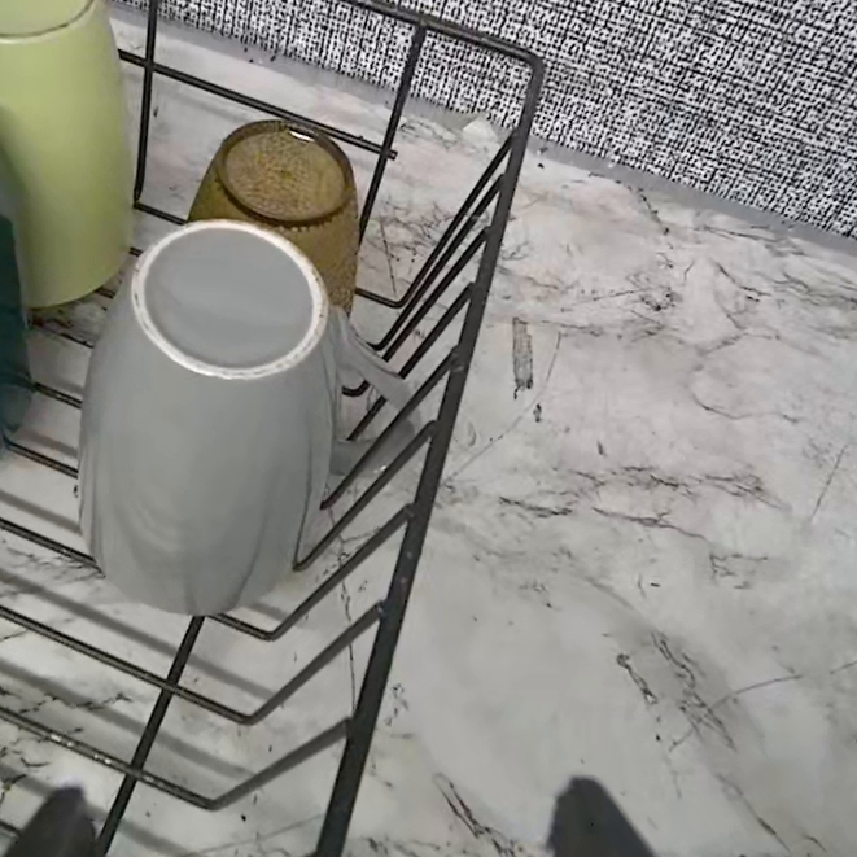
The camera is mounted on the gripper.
If you packed items into a bag while scanning the picture left to right, would the grey-white mug go in after the pale green cup?
1) yes 2) no
-> 1
Compared with the grey-white mug, which side edge of the frame is the pale green cup closer to, left or right?
1) left 2) right
-> 1
